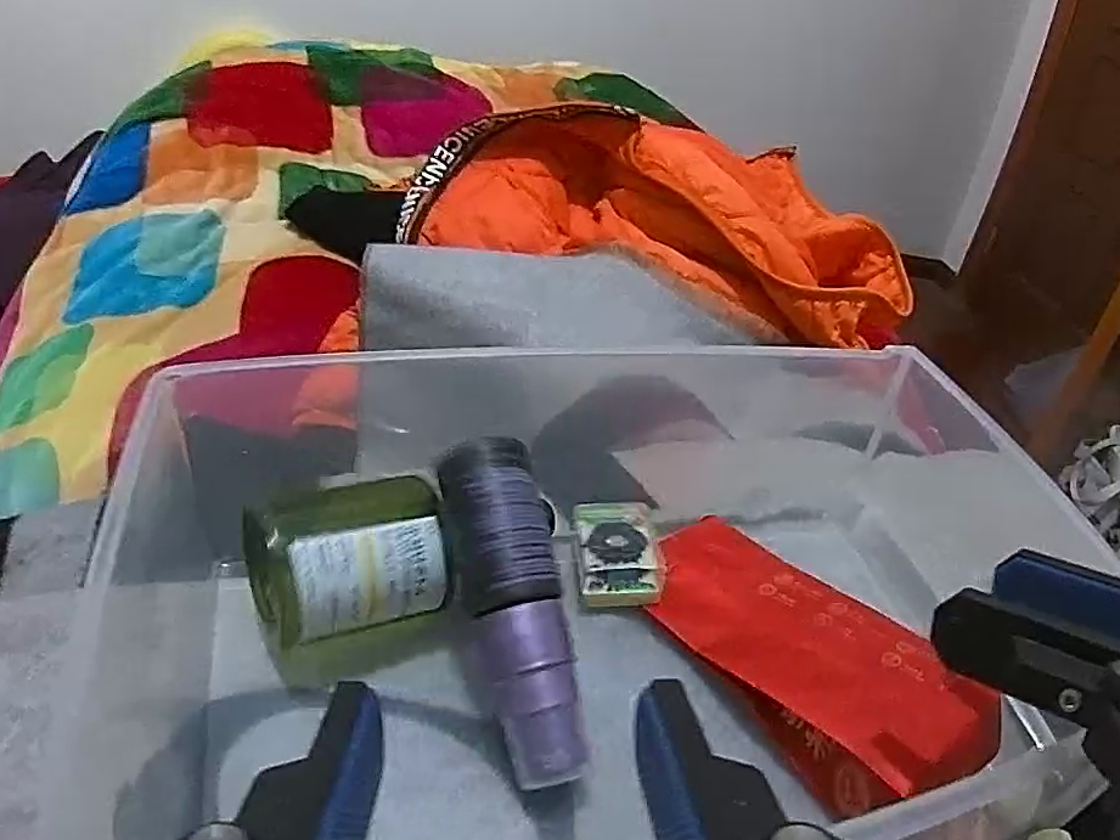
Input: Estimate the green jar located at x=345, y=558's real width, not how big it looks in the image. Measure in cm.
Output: Around 5.4 centimetres, I'd say.
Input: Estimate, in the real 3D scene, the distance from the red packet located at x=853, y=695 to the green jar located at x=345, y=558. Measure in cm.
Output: My estimate is 14.4 centimetres.
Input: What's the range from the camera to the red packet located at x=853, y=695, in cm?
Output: The camera is 18.9 centimetres from the red packet located at x=853, y=695.
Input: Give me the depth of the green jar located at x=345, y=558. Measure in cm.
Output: Somewhere near 19.0 centimetres.
